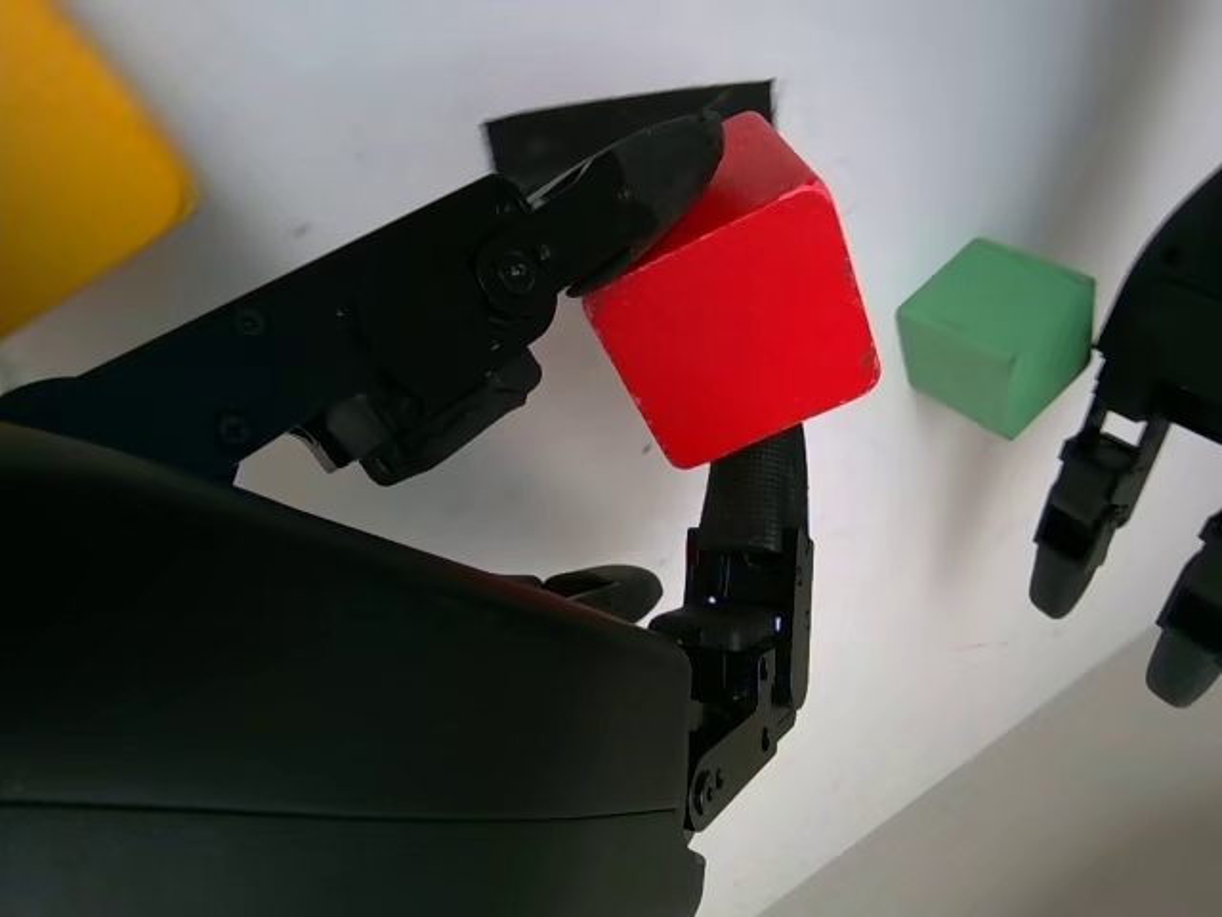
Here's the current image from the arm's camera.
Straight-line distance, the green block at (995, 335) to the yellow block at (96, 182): 24.6 centimeters.
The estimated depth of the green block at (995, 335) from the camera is 24.8 centimeters.
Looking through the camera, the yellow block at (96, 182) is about 13.5 centimeters away.
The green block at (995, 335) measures 6.2 centimeters across.
